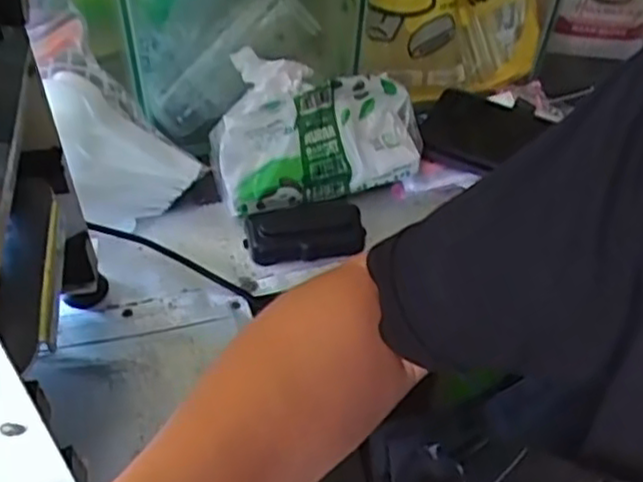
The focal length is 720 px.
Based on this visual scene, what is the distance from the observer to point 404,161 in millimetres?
698

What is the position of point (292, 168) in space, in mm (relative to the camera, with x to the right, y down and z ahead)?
(-27, -66, 658)

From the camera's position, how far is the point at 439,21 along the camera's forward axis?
2.451 feet

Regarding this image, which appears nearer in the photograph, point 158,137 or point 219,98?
point 158,137

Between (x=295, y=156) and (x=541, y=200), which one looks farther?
(x=295, y=156)

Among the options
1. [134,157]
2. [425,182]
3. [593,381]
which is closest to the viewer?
[593,381]

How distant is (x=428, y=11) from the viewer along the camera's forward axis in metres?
0.738

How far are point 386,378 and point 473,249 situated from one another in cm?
8.9

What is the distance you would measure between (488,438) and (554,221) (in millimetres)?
186

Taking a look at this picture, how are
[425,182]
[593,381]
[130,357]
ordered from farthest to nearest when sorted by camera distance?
[425,182], [130,357], [593,381]

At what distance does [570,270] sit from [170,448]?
0.177m

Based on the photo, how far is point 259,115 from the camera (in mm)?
646

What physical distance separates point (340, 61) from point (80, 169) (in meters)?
0.327

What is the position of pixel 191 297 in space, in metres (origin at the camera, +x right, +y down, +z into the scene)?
(-0.112, 0.049, 0.621)

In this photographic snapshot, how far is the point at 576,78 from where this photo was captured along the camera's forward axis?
32.37 inches

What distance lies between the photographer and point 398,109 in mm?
695

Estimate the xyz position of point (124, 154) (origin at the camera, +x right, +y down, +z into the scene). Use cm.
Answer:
(-17.7, -7.8, 64.7)

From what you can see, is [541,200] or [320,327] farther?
[320,327]

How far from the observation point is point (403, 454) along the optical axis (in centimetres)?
48.8

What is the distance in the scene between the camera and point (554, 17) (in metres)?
0.773

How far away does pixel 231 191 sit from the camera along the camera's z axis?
65.9 centimetres

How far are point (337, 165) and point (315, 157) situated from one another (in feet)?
0.085

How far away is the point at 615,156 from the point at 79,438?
41.2cm
